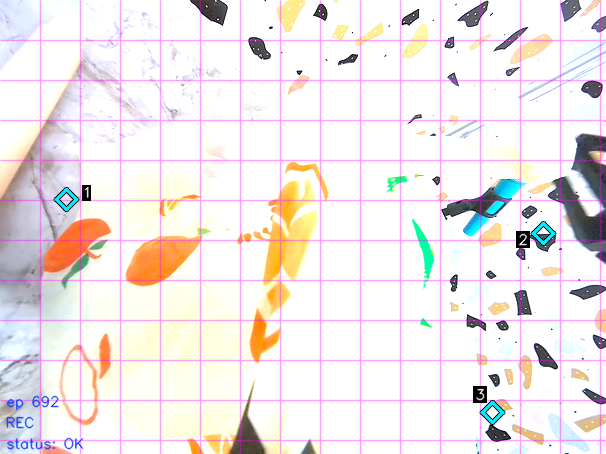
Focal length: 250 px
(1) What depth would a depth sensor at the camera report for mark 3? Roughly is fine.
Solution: Approx. 64 cm
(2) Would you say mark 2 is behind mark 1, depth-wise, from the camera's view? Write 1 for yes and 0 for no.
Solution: 1
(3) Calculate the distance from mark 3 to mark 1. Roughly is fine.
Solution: Approx. 90 cm
